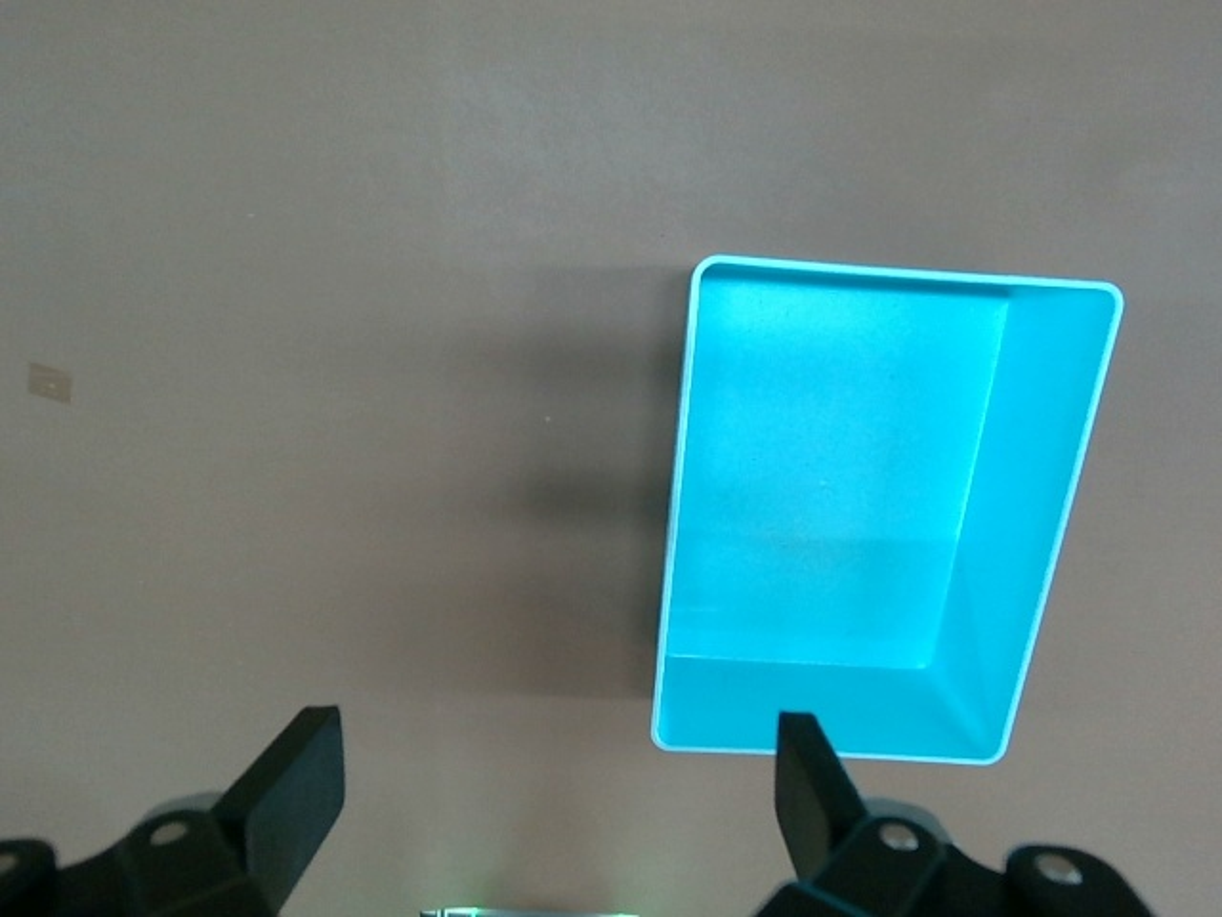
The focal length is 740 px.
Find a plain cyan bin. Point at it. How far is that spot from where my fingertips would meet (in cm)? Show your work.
Where the fingertips would meet: at (566, 730), depth: about 16.4 cm
Plain cyan bin: at (884, 425), depth: about 52.9 cm
Ahead = object depth - fingertip depth = 52.9 - 16.4 = 36.5 cm
Right of the fingertips: about 20.4 cm
Down from the fingertips: about -8.6 cm
Total distance = sqrt(ahead^2 + right^2 + down^2) = sqrt(36.5^2 + 20.4^2 + (-8.6)^2) = 42.7 cm
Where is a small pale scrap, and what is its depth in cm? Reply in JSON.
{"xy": [48, 383], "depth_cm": 51.8}
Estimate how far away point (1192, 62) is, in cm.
46.1
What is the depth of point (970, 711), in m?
0.527
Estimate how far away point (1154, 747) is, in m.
0.612
